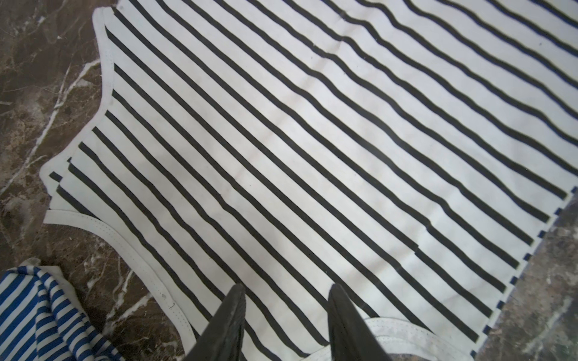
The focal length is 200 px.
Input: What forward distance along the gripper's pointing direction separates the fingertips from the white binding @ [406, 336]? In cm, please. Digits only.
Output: 2.0
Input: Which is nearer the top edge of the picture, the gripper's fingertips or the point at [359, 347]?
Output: the gripper's fingertips
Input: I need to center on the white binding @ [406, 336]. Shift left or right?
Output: right
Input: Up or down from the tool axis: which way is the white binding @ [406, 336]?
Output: down
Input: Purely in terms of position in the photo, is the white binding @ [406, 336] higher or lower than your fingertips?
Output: lower
